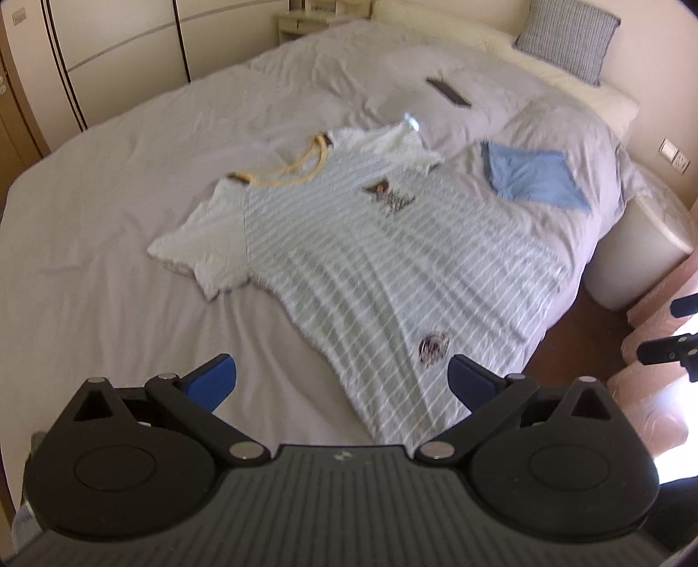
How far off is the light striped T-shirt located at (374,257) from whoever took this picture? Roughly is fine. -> About 541 mm.
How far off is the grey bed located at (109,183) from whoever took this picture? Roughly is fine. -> About 656 mm.
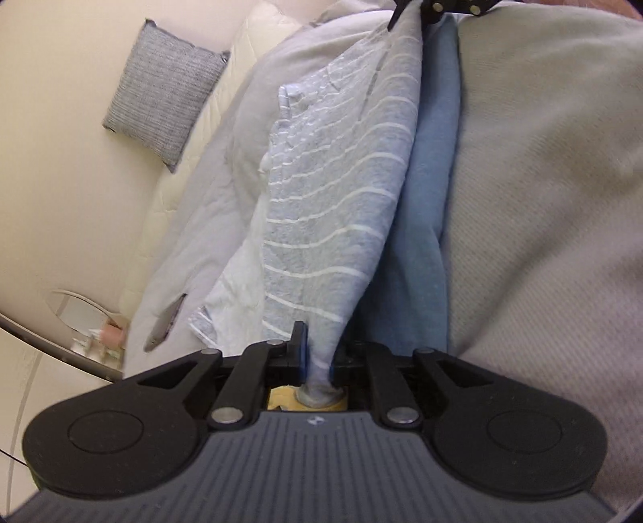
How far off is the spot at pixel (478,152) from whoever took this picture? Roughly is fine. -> About 110 mm.
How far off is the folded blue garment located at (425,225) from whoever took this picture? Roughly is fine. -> About 118 mm.
